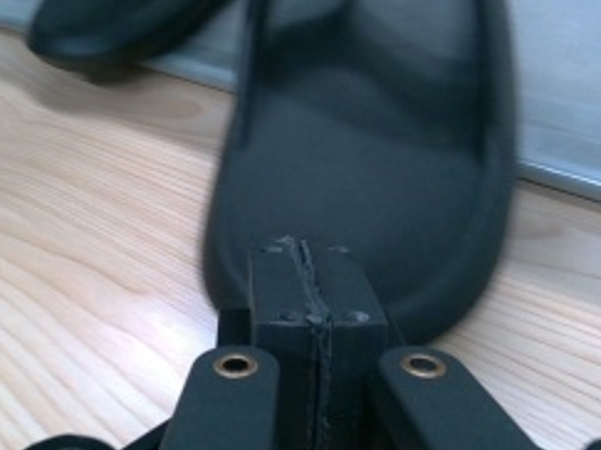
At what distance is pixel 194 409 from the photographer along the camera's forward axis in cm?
6.1

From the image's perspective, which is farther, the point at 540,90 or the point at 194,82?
the point at 194,82

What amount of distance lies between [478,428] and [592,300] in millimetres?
137

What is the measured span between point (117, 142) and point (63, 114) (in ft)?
0.151

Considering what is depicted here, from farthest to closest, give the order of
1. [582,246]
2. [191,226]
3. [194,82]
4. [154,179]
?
[194,82] > [154,179] > [191,226] > [582,246]

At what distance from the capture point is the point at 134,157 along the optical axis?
25.2 centimetres

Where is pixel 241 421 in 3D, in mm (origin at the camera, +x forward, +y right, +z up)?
(60, -7, -22)

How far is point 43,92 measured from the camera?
29.8 cm

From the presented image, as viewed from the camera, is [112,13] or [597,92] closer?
[597,92]

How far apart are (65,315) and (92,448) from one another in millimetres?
158

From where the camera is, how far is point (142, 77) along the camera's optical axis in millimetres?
293

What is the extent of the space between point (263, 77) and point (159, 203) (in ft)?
0.227

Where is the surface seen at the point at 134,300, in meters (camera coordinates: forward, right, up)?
(0.200, -0.064, -0.029)

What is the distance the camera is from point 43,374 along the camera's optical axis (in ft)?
0.604

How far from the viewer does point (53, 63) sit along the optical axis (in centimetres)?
26.4

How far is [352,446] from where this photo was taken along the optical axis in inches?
3.09

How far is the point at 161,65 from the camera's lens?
0.285m
